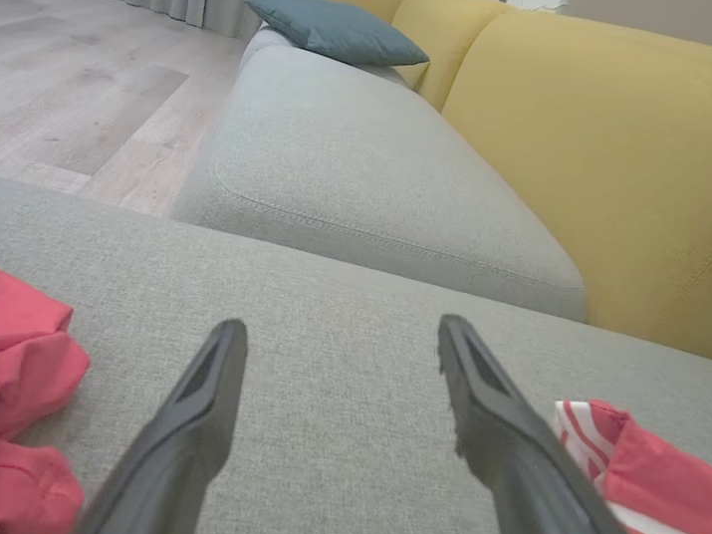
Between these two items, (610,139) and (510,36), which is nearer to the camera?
(610,139)

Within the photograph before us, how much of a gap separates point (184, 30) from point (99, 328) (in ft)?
10.789

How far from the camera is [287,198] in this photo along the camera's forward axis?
1.828 feet

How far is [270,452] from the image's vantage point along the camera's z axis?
8.27 inches

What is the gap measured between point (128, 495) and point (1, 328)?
160mm

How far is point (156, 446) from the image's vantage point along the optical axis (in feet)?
0.230

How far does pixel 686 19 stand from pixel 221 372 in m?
1.439

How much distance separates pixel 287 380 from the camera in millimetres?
252

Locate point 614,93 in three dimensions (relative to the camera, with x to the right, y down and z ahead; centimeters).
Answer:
(42.5, -28.5, 81.7)

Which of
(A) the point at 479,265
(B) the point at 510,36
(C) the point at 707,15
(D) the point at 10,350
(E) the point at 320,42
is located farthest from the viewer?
(E) the point at 320,42

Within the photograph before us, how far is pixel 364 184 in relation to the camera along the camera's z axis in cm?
62.4

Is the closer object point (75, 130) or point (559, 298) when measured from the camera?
point (559, 298)

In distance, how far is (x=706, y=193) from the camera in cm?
60.2

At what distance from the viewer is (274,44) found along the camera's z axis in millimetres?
1532

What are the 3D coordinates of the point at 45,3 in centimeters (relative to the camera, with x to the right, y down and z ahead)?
(-158.6, -135.0, 244.0)

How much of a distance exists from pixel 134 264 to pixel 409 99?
3.749 feet

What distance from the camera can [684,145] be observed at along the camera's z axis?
0.652m

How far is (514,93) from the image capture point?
1.140 metres

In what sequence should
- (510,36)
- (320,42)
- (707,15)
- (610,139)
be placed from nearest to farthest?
(610,139) < (707,15) < (510,36) < (320,42)

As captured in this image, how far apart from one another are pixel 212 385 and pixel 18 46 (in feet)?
7.203

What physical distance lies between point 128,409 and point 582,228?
75.0 cm

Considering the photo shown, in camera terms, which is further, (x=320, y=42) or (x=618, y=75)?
(x=320, y=42)

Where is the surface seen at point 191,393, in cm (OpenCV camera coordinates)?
(-2.9, 2.2, 8.3)
